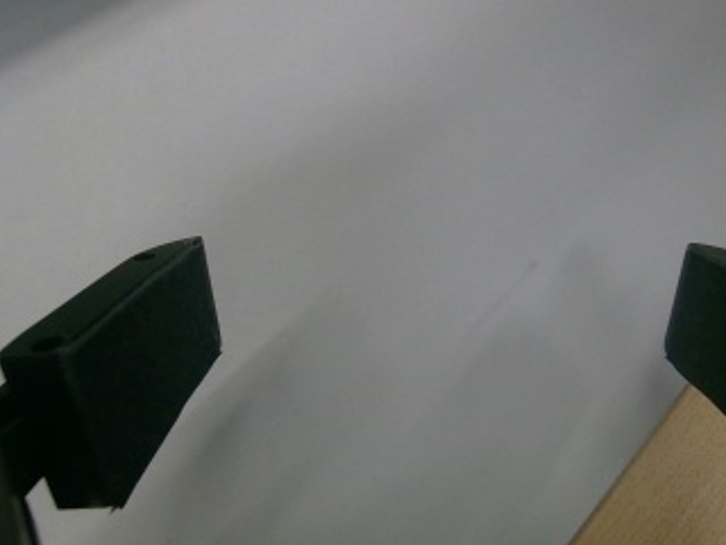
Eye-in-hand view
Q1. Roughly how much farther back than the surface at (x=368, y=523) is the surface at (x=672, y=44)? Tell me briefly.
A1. by 5.3 cm

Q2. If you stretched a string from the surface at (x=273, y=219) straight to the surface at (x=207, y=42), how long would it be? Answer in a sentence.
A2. It's about 7.5 cm.

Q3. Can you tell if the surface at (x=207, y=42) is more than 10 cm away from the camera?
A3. Yes.

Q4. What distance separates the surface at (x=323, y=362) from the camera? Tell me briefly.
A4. Somewhere near 12.0 cm.

